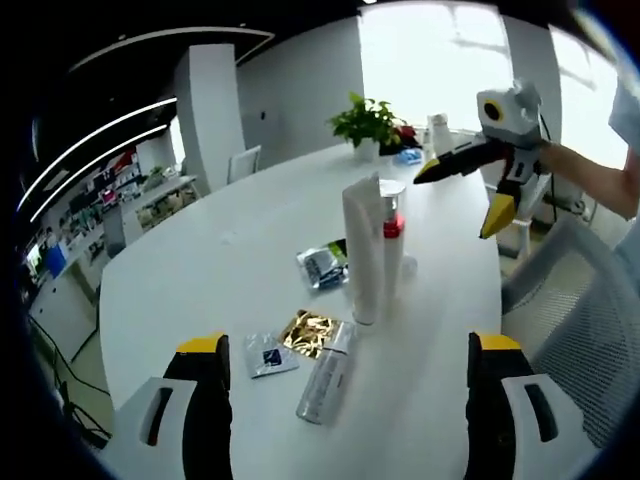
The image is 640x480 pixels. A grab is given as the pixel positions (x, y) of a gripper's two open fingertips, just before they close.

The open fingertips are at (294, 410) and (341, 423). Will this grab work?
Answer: No

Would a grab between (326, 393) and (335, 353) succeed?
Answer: No

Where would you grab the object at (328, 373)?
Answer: [[309, 367], [354, 377]]

